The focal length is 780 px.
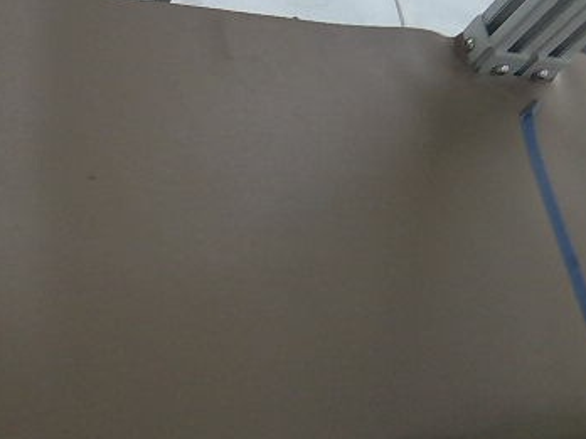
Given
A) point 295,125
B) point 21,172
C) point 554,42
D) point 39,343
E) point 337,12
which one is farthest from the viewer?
point 337,12

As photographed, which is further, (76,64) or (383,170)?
(383,170)

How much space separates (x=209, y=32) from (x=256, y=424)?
0.721 feet

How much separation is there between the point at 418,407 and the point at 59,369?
0.172 metres

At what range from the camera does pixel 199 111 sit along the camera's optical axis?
421 mm

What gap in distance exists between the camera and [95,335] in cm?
35.1

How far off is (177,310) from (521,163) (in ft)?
0.805

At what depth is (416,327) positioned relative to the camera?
0.413m

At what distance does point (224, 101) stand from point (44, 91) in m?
0.097

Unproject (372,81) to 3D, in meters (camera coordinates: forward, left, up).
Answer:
(0.477, -0.049, 0.085)

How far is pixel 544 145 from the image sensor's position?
51.0cm

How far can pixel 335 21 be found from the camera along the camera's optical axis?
63.8cm

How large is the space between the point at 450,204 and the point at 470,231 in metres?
0.019

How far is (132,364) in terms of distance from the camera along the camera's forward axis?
352mm

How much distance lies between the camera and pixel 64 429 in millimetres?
331

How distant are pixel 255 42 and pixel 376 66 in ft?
0.261

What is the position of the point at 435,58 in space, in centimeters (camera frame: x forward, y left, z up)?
(50.4, -9.2, 10.5)

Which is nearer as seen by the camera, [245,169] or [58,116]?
[58,116]

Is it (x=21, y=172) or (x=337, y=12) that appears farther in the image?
(x=337, y=12)

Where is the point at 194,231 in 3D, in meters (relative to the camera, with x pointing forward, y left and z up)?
(0.391, 0.049, -0.006)

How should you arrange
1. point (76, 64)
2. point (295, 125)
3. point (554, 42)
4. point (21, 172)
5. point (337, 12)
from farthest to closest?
1. point (337, 12)
2. point (554, 42)
3. point (295, 125)
4. point (76, 64)
5. point (21, 172)

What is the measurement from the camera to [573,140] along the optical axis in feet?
1.711

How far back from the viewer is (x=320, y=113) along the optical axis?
45.1cm
